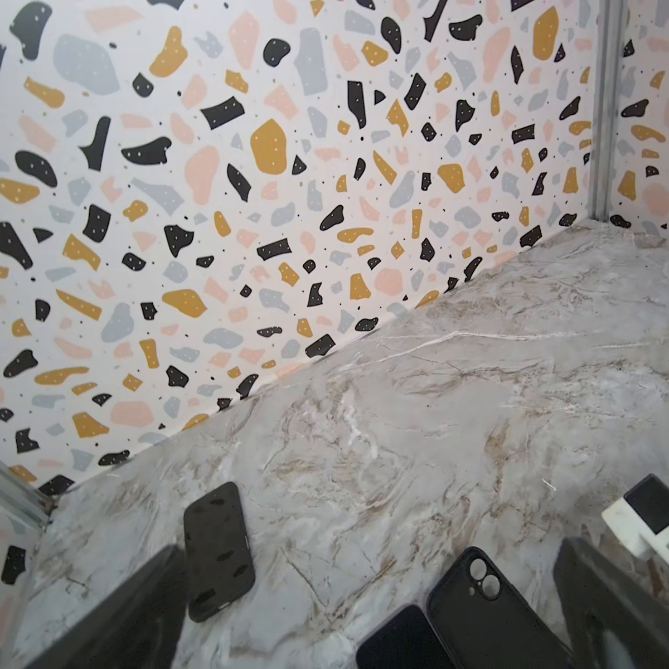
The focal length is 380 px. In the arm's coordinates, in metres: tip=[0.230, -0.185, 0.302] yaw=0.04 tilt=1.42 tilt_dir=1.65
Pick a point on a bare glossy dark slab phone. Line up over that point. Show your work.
Bare glossy dark slab phone: pixel (399, 637)
Going straight down, the gripper lands: below the image
Offset right in the image ≈ -0.038 m
Offset up in the image ≈ 0.088 m
Image right, in the arm's axes = (cos(yaw), sin(yaw)) = (cos(0.04), sin(0.04)) = (0.999, 0.040)
Image up, in the arm's axes = (-sin(yaw), cos(yaw)) = (-0.040, 0.999)
Move = offset right × image right + offset up × image up = -0.038 × (0.999, 0.040) + 0.088 × (-0.040, 0.999) = (-0.041, 0.086) m
Target = tip + move = (0.230, -0.185) + (-0.041, 0.086) = (0.189, -0.099) m
Length of the move = √((-0.041)² + 0.086²) = 0.095 m
Lined up to begin with (within 0.02 m)? 0.095 ≥ 0.02, so no
